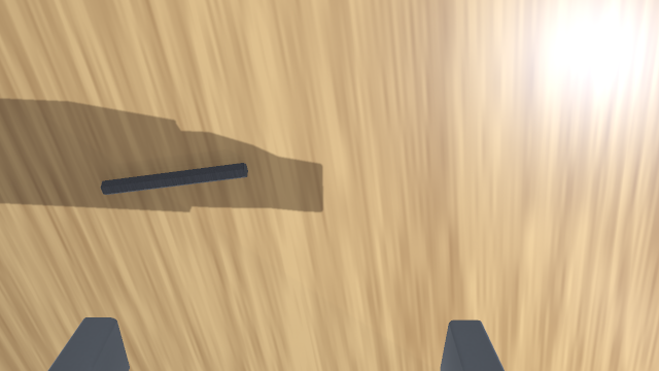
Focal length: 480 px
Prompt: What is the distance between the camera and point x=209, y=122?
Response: Approximately 19.2 centimeters

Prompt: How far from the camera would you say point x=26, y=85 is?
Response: Approximately 18.9 centimeters

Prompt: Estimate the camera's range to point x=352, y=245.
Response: Approximately 21.5 centimeters

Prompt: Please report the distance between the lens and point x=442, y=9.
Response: Approximately 16.8 centimeters

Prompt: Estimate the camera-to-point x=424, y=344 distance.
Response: Approximately 24.0 centimeters

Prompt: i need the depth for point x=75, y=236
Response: Approximately 22.2 centimeters

